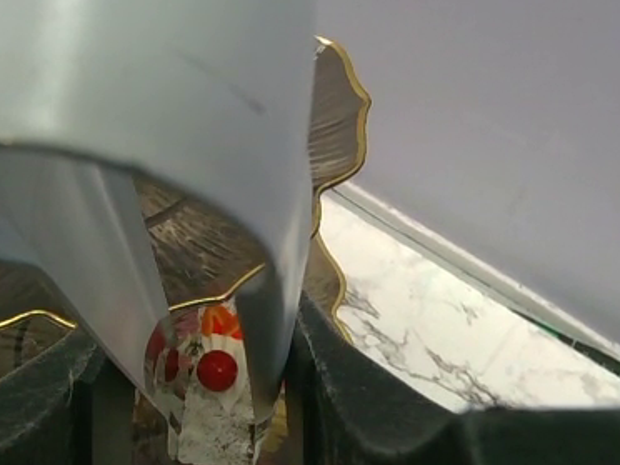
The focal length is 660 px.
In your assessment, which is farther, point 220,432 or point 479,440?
point 220,432

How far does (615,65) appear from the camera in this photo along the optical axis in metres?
0.392

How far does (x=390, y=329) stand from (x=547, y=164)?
15.3 cm

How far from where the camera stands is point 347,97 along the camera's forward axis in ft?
0.696

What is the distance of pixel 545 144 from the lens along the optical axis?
1.460 feet

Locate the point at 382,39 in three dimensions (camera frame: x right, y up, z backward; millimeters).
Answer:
(52, 140, -478)

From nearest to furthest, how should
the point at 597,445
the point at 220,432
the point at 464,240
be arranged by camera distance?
the point at 597,445 → the point at 220,432 → the point at 464,240

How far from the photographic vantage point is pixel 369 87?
20.01 inches

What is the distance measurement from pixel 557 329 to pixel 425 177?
14.6 centimetres

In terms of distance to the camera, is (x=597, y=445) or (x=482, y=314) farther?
(x=482, y=314)

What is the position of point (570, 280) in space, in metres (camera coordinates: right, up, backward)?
(0.186, -0.034, -0.489)

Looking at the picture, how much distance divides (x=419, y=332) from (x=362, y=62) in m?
0.205

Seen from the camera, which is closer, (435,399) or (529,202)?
(435,399)

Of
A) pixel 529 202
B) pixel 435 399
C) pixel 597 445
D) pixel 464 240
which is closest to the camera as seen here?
pixel 597 445

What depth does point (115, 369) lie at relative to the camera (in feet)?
0.354

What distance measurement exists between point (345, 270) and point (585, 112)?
0.194 metres

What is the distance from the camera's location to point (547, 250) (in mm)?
488

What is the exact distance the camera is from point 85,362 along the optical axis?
0.322 ft

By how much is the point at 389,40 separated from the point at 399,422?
1.415ft

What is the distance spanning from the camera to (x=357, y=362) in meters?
0.102

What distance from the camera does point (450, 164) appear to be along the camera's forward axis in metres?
0.501

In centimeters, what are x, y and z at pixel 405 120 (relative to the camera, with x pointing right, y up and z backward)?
(7.2, 8.5, -50.5)

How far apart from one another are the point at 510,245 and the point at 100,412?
1.470 ft
